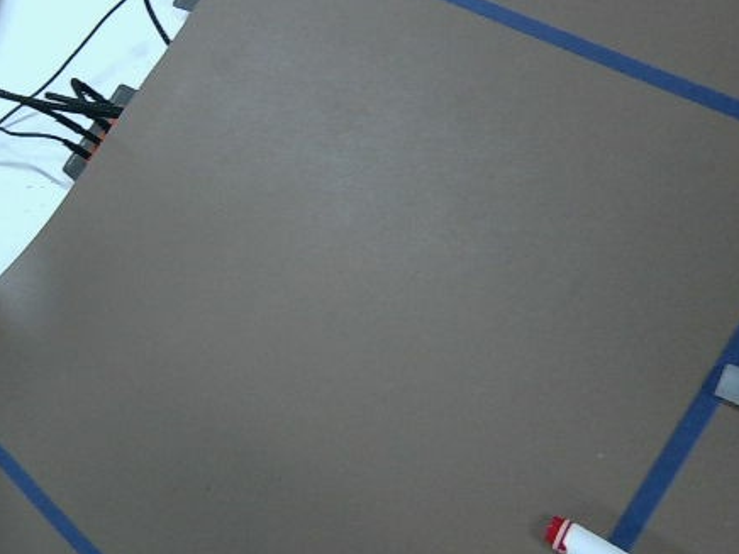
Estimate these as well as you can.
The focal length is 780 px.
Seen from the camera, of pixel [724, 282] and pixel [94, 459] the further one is pixel [94, 459].
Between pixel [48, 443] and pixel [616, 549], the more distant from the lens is pixel [48, 443].
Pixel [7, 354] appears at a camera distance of 0.51 metres.
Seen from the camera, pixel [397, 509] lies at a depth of 0.40 metres.
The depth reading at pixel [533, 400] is 0.40 metres.
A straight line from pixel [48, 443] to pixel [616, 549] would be 0.33 metres long.
